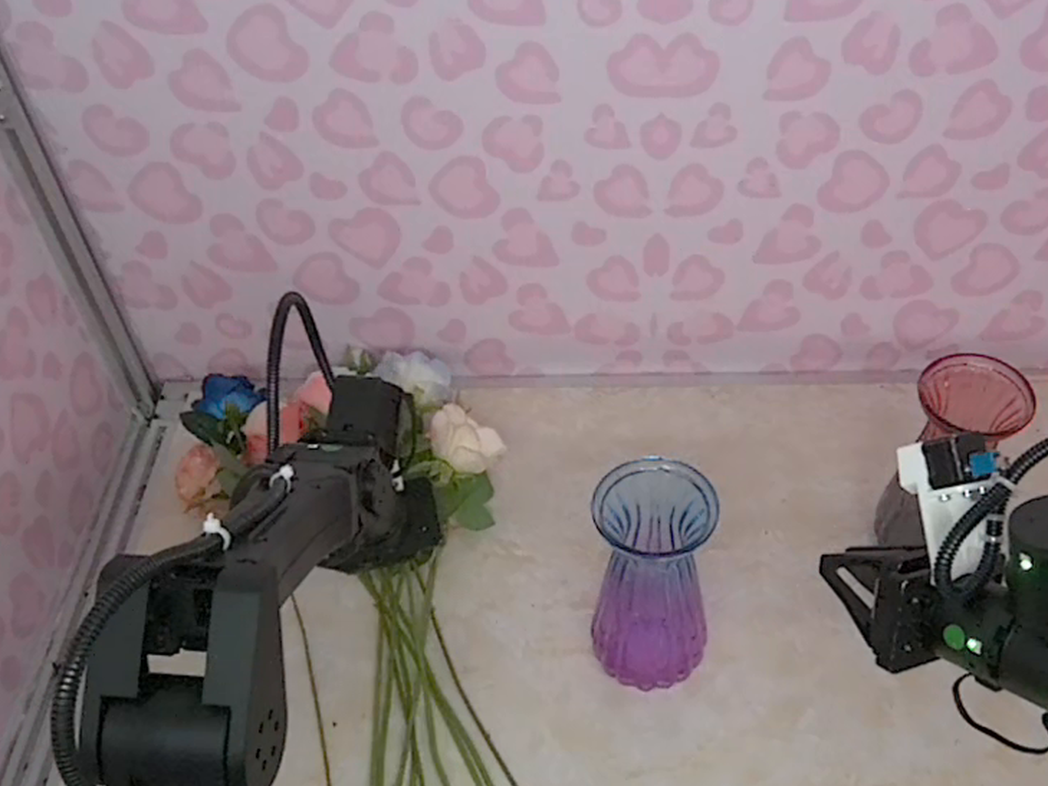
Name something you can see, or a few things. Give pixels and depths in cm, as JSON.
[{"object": "purple blue glass vase", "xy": [654, 516], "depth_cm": 89.5}, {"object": "white blue rose", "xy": [437, 370], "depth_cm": 114.4}, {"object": "dark blue rose", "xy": [223, 397], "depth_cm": 108.9}]
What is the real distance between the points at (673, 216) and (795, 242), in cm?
13.4
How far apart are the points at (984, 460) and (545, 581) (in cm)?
52.2
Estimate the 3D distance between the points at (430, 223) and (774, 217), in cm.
35.3
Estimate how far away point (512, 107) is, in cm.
101.2
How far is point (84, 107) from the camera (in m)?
1.003
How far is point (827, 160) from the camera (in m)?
1.058
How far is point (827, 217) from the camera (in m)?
1.110
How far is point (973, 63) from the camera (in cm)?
98.1
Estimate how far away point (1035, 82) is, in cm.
99.7
